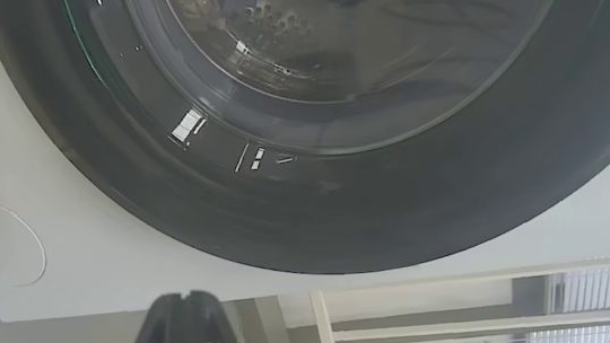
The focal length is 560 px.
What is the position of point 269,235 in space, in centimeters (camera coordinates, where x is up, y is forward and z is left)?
(-5.1, 42.8, 2.7)

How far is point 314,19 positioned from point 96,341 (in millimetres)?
601

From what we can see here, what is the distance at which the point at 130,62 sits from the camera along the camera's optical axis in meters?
0.390

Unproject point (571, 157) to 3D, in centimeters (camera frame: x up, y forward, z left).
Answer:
(0.8, 39.6, -17.1)

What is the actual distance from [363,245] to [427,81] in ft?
0.415

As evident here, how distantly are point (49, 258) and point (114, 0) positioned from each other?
270 millimetres

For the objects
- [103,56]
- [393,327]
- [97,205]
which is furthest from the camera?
[393,327]

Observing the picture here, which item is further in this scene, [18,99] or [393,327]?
[393,327]

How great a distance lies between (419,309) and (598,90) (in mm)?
1371

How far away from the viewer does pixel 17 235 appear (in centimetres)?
49.3

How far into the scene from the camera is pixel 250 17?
435 mm

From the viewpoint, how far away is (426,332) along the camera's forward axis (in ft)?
5.498

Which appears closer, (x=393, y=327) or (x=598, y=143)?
(x=598, y=143)

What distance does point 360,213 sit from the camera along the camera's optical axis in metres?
0.421

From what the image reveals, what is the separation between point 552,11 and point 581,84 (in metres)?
0.049

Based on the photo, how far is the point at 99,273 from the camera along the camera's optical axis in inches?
20.23

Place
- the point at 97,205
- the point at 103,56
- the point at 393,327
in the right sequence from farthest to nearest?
1. the point at 393,327
2. the point at 97,205
3. the point at 103,56

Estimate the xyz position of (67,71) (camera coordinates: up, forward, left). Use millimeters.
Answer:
(71, 374, 167)

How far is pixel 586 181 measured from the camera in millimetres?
409

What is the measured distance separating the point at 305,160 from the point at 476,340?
1412 mm

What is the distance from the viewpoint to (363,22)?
426 mm

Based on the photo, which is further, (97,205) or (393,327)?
(393,327)

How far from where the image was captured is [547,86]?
1.285 feet
